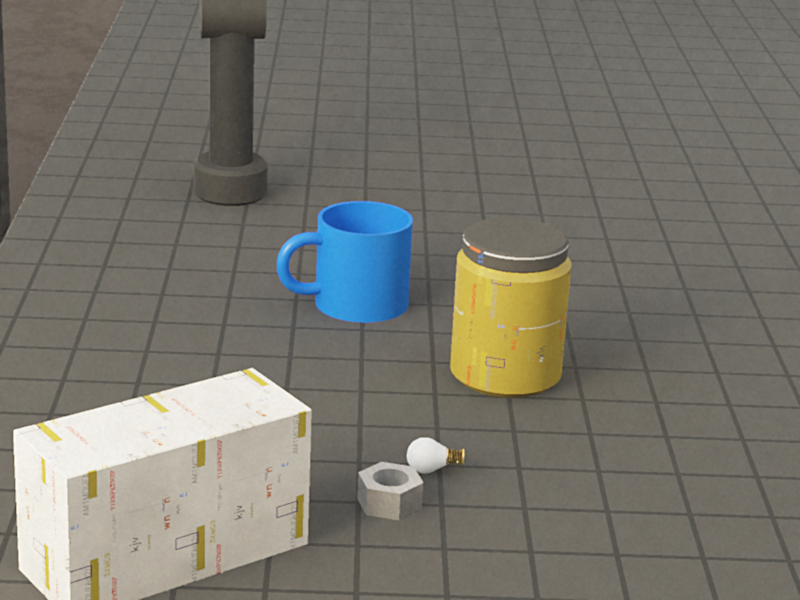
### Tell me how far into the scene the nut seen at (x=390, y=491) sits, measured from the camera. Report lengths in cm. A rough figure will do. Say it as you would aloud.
one hundred twenty-one centimetres

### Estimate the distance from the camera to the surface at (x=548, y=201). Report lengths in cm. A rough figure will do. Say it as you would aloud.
one hundred seventy-nine centimetres

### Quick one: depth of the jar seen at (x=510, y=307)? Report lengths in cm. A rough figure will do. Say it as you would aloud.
one hundred thirty-six centimetres

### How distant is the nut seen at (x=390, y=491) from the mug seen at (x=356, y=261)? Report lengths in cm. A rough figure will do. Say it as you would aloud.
thirty-two centimetres

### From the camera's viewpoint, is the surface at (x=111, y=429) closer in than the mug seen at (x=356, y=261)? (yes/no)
yes

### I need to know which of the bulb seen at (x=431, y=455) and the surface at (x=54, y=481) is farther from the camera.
the bulb seen at (x=431, y=455)

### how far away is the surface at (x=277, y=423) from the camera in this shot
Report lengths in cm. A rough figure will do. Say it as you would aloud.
one hundred fourteen centimetres

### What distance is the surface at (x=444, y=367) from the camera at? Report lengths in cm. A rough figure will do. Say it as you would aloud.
one hundred forty-four centimetres

